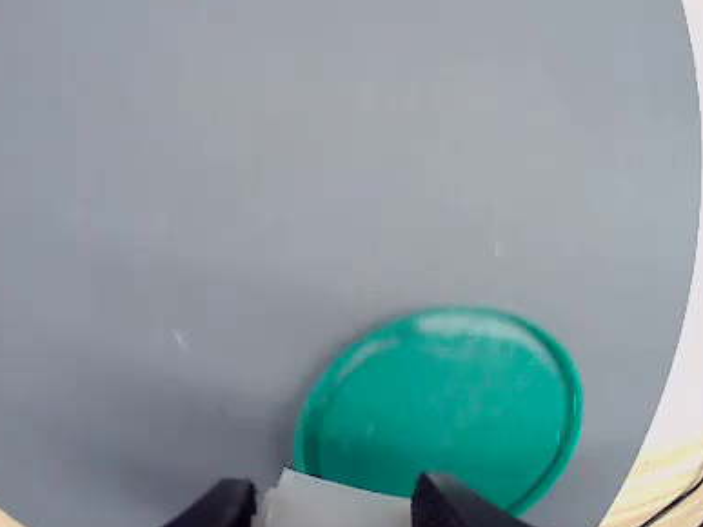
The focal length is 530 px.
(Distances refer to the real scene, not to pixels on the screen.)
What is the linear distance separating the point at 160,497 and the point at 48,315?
0.07 meters

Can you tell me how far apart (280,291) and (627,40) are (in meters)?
0.14

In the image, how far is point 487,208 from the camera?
13.4 centimetres

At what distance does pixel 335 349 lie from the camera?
0.453ft

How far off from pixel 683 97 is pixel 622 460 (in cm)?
13.4

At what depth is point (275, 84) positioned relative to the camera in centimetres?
13.3

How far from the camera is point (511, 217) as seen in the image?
0.13 metres

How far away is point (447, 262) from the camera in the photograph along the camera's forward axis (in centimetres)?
13.6

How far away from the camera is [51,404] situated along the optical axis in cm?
14.2

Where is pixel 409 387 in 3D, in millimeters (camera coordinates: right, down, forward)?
(16, 34, 135)

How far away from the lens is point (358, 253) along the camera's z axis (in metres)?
0.14

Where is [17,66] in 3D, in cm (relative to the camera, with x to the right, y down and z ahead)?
(-12.2, -6.8, 13.4)

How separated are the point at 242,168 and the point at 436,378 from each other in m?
0.08

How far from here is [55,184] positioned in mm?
136

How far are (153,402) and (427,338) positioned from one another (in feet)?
0.27

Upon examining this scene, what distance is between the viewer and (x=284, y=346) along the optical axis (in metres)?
0.14

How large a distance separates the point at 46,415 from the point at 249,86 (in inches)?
5.34

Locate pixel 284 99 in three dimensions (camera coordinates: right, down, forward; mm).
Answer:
(-18, -44, 133)
